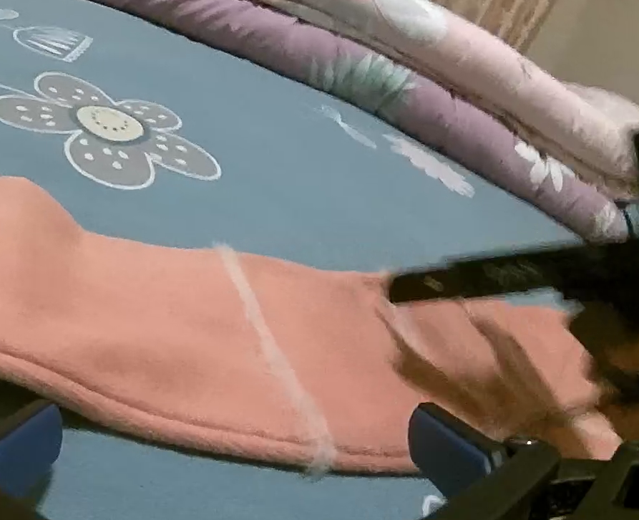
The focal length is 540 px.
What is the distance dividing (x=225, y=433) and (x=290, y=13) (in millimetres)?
739

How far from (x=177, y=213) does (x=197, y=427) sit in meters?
0.163

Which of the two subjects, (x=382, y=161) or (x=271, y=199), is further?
(x=382, y=161)

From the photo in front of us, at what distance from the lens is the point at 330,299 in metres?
0.288

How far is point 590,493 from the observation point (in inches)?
2.91

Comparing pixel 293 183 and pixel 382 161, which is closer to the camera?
pixel 293 183

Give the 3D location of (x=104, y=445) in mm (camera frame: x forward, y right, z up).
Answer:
(162, -71, -62)

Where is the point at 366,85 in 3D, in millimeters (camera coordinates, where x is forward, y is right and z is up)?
(804, 78, 270)

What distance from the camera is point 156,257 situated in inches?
9.65

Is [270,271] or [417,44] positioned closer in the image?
[270,271]

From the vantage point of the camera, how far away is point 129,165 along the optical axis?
0.329 metres

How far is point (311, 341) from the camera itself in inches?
9.84

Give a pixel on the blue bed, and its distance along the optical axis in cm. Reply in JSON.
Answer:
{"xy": [298, 170], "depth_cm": 46.2}

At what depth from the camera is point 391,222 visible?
0.465 metres

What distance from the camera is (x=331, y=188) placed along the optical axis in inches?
18.27

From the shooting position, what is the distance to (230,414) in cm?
18.9

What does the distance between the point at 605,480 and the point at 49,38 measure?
22.26 inches

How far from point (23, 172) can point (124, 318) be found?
0.136 metres
